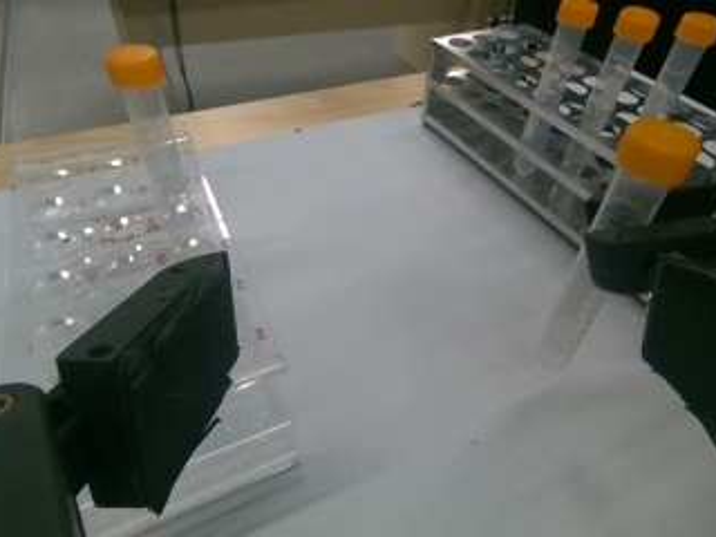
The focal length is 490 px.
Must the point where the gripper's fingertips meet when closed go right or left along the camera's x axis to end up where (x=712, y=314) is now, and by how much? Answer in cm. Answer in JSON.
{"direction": "right", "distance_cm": 4.2}

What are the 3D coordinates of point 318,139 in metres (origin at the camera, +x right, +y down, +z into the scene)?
(-0.031, -0.103, 0.392)

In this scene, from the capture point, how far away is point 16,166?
0.751 feet

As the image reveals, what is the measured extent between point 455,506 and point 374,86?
433 millimetres

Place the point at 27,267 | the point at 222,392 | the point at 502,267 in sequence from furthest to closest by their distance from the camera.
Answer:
the point at 502,267 > the point at 27,267 > the point at 222,392

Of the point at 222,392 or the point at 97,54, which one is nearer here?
the point at 222,392

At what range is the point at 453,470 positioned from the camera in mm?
204

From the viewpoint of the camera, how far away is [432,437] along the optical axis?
215 mm

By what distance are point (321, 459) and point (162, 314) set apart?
152 mm

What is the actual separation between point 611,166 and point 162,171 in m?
0.247

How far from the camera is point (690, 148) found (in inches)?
5.11

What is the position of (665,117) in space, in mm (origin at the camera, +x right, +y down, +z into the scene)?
(189, -93, 284)

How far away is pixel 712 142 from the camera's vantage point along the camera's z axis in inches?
10.54

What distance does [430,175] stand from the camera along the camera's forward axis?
36.3cm

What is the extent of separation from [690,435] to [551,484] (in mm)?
77

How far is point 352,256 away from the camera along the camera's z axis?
0.298m

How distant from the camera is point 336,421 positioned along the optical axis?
0.220m

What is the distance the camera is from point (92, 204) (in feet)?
0.698

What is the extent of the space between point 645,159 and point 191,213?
0.172 m

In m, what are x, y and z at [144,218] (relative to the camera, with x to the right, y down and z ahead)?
(-0.089, -0.021, 0.209)

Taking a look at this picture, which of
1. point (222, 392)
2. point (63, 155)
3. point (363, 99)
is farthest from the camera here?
point (363, 99)

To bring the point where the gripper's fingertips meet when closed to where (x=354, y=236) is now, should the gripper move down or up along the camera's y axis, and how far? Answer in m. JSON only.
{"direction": "up", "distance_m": 0.023}

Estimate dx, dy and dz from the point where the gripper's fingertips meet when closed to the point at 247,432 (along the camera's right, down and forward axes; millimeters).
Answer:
(-56, 56, 64)

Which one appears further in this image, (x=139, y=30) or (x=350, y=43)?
(x=350, y=43)

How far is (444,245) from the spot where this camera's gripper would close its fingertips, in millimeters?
201

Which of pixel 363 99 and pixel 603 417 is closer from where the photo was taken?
pixel 603 417

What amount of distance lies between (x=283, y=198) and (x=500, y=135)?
0.157 meters
